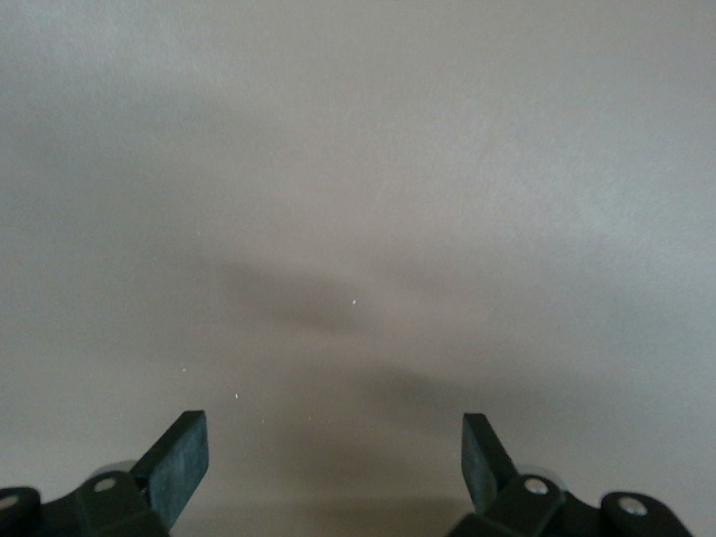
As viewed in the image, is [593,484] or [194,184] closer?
[194,184]

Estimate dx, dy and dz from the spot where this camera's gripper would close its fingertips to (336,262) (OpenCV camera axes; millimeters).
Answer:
(-4, -69, 85)

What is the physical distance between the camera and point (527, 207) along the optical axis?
244 mm

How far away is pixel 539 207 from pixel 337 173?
0.12m

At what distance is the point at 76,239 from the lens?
24.0 centimetres

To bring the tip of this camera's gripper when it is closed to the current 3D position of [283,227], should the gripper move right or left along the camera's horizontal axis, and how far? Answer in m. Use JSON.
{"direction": "left", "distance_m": 0.033}

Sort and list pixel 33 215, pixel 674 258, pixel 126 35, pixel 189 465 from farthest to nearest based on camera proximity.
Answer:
pixel 674 258, pixel 33 215, pixel 126 35, pixel 189 465

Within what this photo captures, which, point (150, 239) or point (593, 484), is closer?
point (150, 239)

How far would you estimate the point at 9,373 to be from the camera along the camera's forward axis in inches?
10.22

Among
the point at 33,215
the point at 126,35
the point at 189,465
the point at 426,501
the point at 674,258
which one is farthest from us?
the point at 426,501

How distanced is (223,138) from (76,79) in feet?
0.25

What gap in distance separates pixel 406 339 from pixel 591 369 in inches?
4.77

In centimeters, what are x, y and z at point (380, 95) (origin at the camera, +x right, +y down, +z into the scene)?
(1.0, -9.3, 22.5)

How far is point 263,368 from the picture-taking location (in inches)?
10.44

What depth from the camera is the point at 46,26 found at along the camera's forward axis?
0.21 meters

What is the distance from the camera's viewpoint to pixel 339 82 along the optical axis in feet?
0.73

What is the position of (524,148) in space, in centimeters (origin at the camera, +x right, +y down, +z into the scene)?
(8.9, -6.8, 23.5)

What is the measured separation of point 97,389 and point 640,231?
0.34 metres

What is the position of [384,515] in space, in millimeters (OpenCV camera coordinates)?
(16, 168, 299)

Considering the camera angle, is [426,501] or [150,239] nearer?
[150,239]

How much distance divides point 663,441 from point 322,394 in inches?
9.17

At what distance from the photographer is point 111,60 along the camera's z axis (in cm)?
21.6

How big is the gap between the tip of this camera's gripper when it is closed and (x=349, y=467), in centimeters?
14.0

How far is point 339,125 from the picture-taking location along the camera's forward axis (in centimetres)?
22.9

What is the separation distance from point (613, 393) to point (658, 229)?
108 millimetres

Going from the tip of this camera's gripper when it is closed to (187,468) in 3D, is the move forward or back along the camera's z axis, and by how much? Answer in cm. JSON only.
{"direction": "back", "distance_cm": 3.0}

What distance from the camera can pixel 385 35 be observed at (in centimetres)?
21.7
